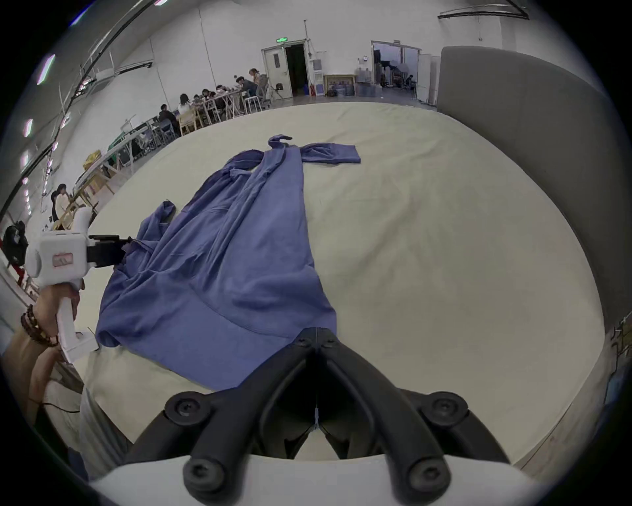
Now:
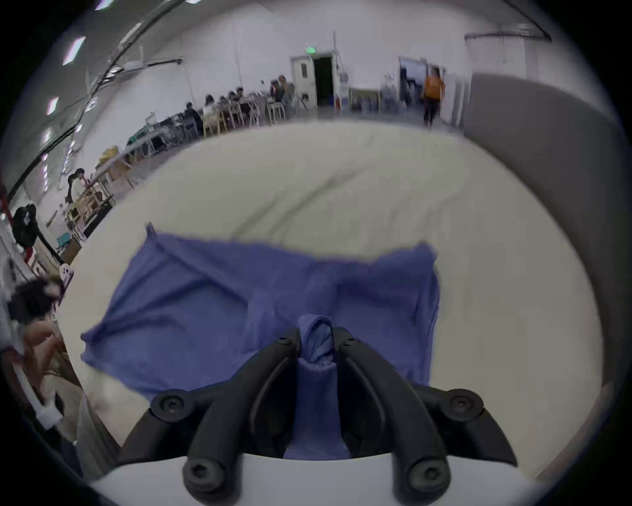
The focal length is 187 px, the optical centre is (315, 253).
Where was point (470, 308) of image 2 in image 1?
[446, 234]
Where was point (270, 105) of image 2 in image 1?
[245, 99]
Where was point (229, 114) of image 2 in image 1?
[205, 112]
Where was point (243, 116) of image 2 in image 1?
[219, 112]
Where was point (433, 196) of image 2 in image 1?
[402, 153]
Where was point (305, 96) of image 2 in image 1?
[279, 86]
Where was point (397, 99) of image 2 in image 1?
[372, 83]
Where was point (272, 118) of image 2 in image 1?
[248, 111]
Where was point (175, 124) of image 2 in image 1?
[151, 128]
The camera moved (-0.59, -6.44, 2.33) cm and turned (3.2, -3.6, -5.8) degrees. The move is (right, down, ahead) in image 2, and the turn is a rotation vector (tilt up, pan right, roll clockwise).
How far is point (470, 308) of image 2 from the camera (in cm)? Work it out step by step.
Match in image 1: (446, 234)
Lens distortion: too large to triangulate
Depth by eye ≈ 17.4 cm
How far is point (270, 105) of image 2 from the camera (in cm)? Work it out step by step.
Match in image 1: (245, 99)
Lens distortion: too large to triangulate
Depth by eye ≈ 380.1 cm
